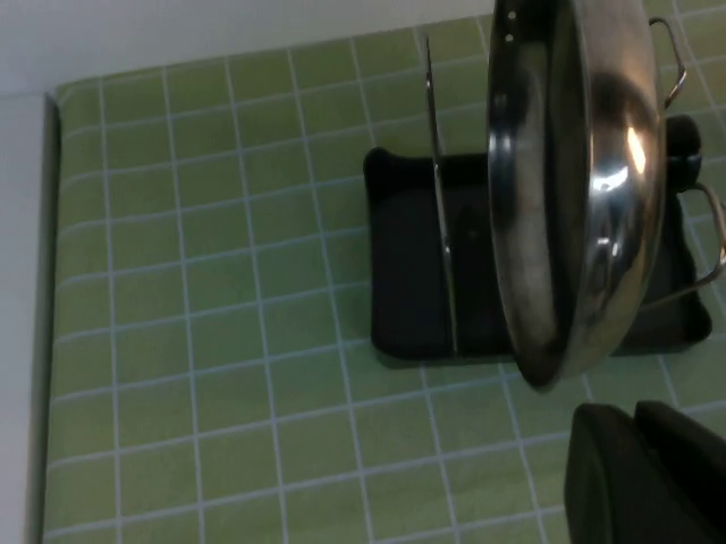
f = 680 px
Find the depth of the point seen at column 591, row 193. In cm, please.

24.7

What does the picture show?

A view from above of a green cloth with a white grid pattern, where a black holder keeps a shiny metal piece of cookware upright, with a dark gripper part at the lower right.

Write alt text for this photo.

Shiny metal cookware stands upright in a black rack on a green checked cloth.

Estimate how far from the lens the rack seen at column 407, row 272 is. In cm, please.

48.2

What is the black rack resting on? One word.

Cloth

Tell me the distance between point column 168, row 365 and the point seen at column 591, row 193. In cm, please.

31.6

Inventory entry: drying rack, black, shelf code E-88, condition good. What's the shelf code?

E-88

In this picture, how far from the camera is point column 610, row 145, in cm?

24.2

